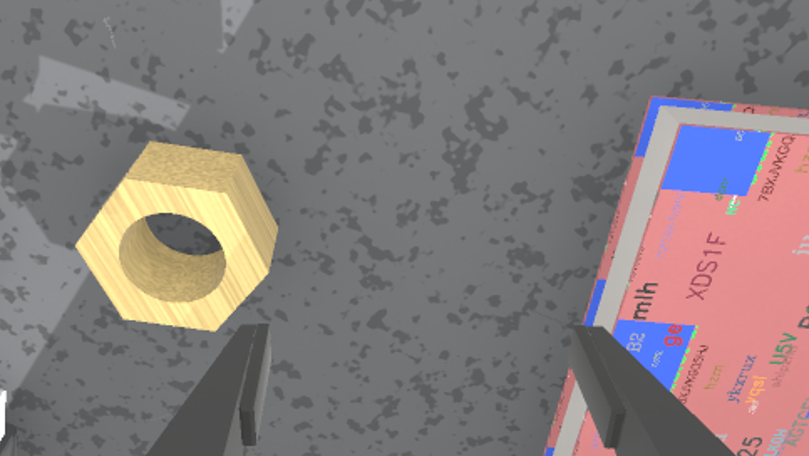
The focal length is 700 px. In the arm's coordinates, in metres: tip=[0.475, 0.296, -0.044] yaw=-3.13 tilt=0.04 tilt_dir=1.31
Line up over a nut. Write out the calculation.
Nut: at (168, 272)
Going straight down, the gripper lands at: (406, 209)
Error right in the picture ≈ -0.050 m
Error up in the picture ≈ -0.010 m
Picture right, in the arm's axes = (cos(yaw), sin(yaw)) = (cos(-3.13), sin(-3.13)) = (-1.000, -0.012)
Picture up, in the arm's axes = (-sin(yaw), cos(yaw)) = (0.012, -1.000)
Move = error right × picture right + error up × picture up = -0.050 × (-1.000, -0.012) + (-0.010) × (0.012, -1.000) = (0.050, 0.011) m
Target = tip + move = (0.475, 0.296) + (0.050, 0.011) = (0.525, 0.307) m
Length of the move = √(0.050² + 0.011²) = 0.051 m
Lined up before moving (within 0.02 m)? 0.051 ≥ 0.02, so no
